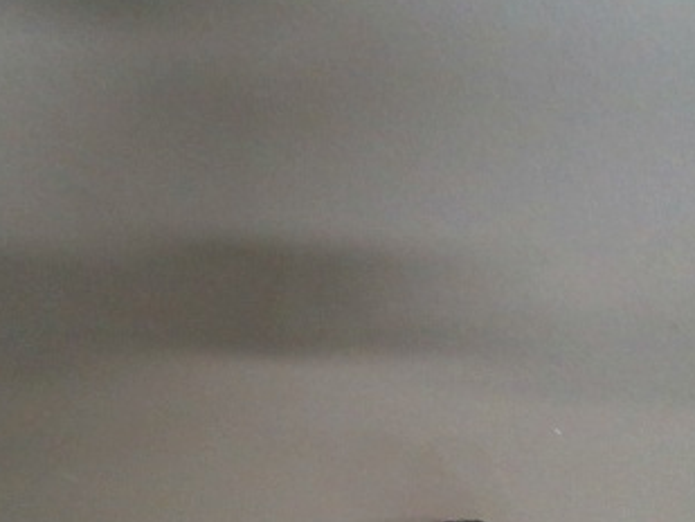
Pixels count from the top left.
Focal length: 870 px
[INFO] the surface at <689, 311>–the surface at <516, 214> distance: 5.8 cm.
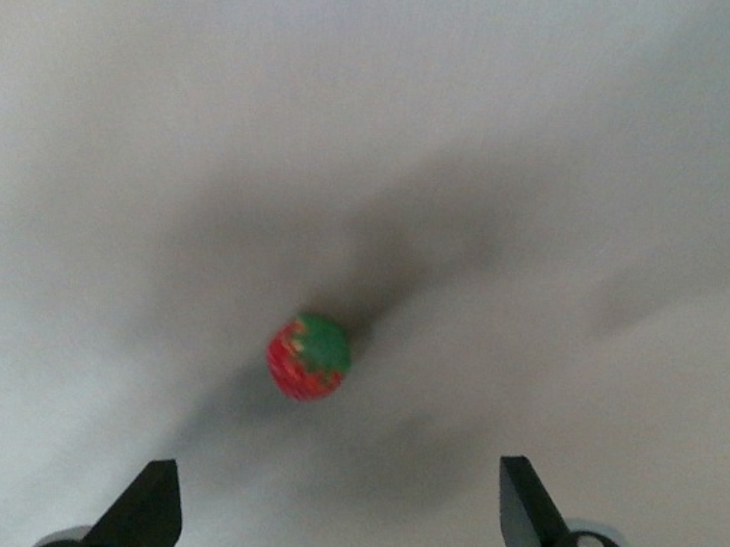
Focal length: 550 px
[INFO] the surface at <637, 16>–the surface at <664, 539> distance: 21.6 cm.
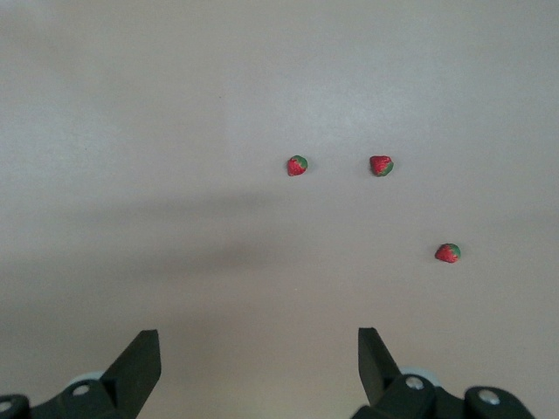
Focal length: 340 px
[INFO] the surface at <471, 154>–the surface at <329, 55> distance: 28.5 cm.
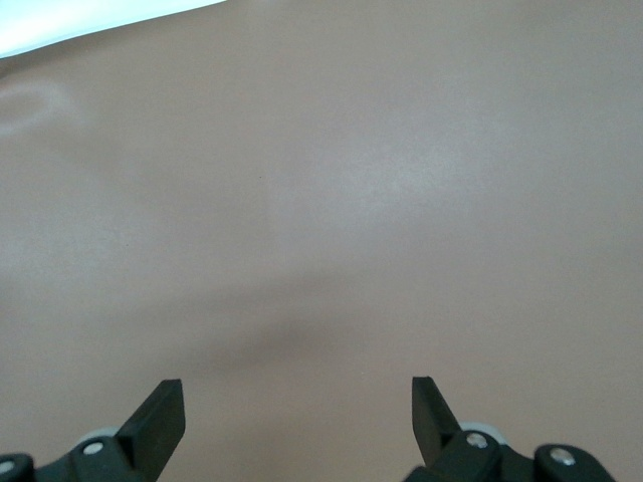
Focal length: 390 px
[INFO] the surface at <390, 300>–the surface at <197, 368> distance: 33.6 cm.
